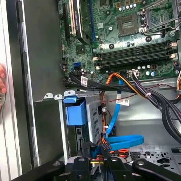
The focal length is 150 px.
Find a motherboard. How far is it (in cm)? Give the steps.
Position in the image: (131, 34)
Edge pixels: (61, 41), (176, 41)
Apparent span = 176 - 61 = 115 px
Physical span ≈ 24.7 cm
Depth = focal length · physical span / apparent span = 150 · 24.7 / 115 = 32.2 cm
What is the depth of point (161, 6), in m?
0.290
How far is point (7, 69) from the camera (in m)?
0.452
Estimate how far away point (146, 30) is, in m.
0.296
